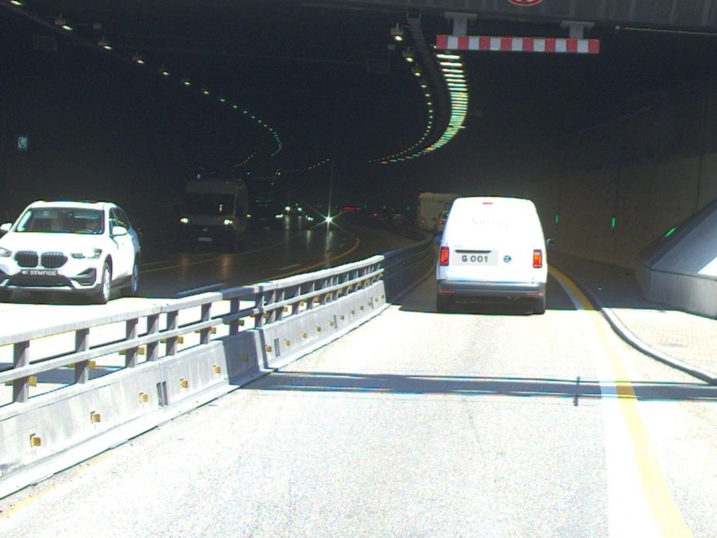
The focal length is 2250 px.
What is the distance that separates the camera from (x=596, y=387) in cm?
2171

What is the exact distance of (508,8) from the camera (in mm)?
40385

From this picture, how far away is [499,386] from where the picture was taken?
69.7 feet

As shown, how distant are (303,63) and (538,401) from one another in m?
37.1

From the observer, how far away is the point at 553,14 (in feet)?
132

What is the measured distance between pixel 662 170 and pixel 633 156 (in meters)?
8.44

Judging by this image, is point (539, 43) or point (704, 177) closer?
point (539, 43)

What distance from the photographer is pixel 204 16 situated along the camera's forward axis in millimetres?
44944

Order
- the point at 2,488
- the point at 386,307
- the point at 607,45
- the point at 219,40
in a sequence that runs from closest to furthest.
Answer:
the point at 2,488 → the point at 386,307 → the point at 607,45 → the point at 219,40

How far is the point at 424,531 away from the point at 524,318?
2396 cm

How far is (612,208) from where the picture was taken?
77.4m

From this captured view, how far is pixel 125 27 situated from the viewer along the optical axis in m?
48.6

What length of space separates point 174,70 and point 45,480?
50062mm

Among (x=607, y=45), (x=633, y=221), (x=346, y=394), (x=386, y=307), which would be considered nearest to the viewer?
(x=346, y=394)

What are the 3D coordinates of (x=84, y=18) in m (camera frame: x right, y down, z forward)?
(-5.72, -5.20, 46.99)

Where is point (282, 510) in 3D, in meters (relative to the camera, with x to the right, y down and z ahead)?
(-0.41, 1.28, 12.07)

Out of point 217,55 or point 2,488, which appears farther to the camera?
point 217,55

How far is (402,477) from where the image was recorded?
13730mm

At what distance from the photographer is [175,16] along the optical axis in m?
45.6

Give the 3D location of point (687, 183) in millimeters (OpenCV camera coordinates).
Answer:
(8440, -2161, 57665)

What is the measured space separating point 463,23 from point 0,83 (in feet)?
103

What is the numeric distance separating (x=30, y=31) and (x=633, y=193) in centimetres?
2586

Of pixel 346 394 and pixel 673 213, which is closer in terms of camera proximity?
pixel 346 394
